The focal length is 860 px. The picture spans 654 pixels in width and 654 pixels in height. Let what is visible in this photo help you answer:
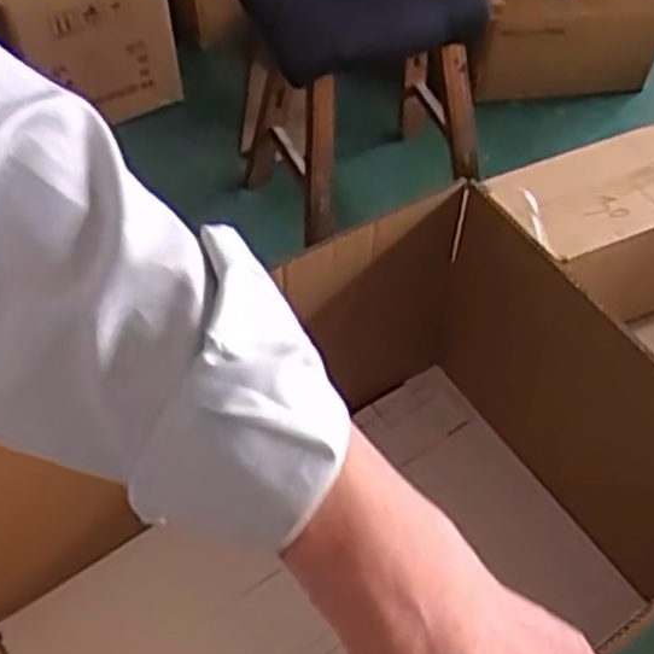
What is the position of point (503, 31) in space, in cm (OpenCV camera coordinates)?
(32.9, -53.4, 164.2)

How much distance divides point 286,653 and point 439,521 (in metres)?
0.60

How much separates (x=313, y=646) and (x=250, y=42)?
1.29 m

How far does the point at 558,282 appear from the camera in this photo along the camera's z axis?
759 millimetres

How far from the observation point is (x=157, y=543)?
0.89 meters

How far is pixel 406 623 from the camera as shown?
269 millimetres

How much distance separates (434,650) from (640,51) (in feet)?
5.01

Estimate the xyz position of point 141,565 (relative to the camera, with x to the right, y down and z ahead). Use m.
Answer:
(-0.194, 0.252, 0.890)

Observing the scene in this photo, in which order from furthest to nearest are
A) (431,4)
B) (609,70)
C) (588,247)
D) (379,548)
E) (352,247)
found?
(609,70), (431,4), (588,247), (352,247), (379,548)

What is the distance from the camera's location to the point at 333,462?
0.28 metres

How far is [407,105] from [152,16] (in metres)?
0.50

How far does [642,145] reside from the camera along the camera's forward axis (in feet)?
4.13

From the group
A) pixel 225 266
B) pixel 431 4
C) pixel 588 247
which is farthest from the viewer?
pixel 431 4

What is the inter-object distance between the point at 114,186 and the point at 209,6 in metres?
1.61

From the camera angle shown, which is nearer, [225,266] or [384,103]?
[225,266]

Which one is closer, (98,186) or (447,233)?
(98,186)

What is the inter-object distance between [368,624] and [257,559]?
0.62 metres

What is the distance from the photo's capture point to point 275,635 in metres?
0.84

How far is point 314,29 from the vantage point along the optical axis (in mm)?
1329

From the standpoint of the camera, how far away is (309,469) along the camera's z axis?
279 millimetres

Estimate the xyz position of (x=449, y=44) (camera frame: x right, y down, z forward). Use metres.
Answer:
(0.188, -0.420, 1.352)

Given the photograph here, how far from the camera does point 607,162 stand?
1235 millimetres

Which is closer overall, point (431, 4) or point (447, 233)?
point (447, 233)
